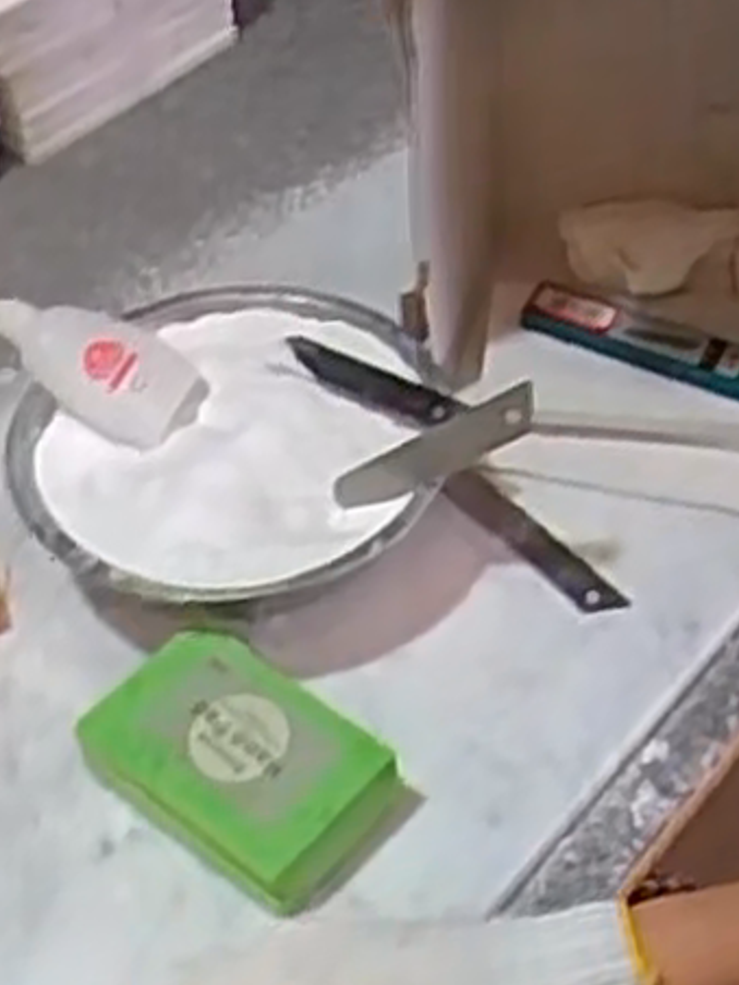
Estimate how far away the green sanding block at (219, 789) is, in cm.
55.4
